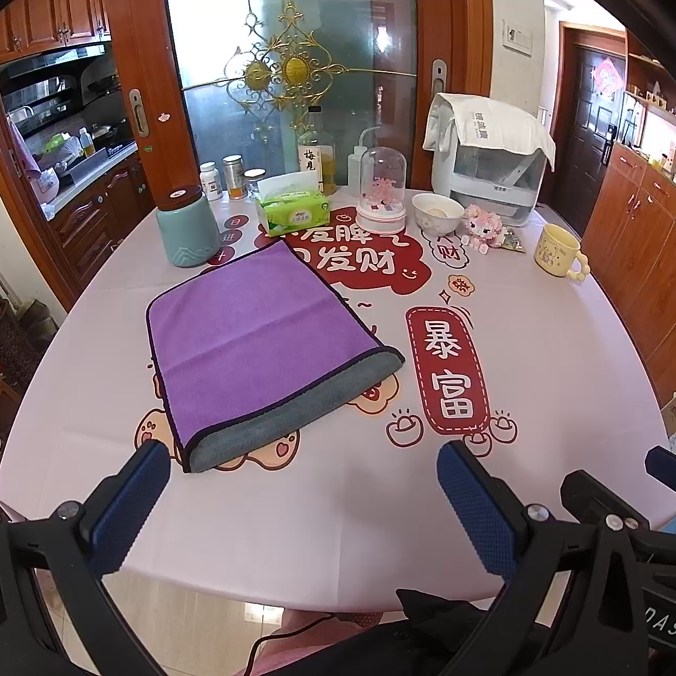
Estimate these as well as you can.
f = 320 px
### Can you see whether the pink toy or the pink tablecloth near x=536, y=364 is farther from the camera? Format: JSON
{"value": "pink toy"}

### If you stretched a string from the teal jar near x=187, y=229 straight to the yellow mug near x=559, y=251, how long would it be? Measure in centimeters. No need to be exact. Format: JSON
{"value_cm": 72}

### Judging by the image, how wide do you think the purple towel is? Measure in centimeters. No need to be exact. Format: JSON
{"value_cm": 30}

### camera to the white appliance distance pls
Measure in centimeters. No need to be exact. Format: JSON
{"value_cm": 52}

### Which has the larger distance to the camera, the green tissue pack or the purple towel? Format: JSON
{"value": "green tissue pack"}

